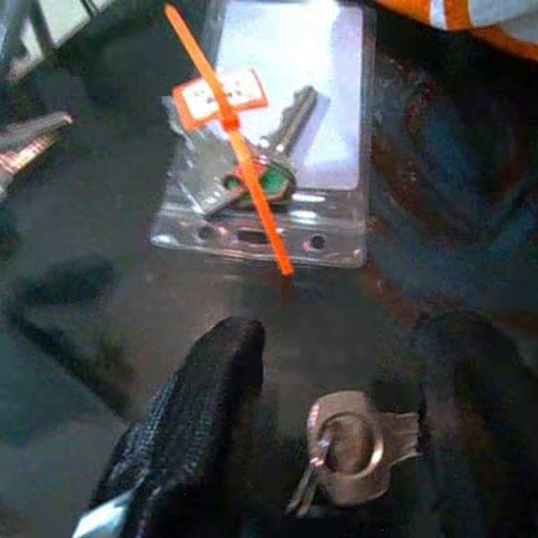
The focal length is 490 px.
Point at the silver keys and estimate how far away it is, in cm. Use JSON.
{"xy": [351, 449], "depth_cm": 11.6}
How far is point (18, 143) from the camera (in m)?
0.153
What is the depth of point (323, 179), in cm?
14.3
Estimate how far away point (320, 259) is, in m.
0.137
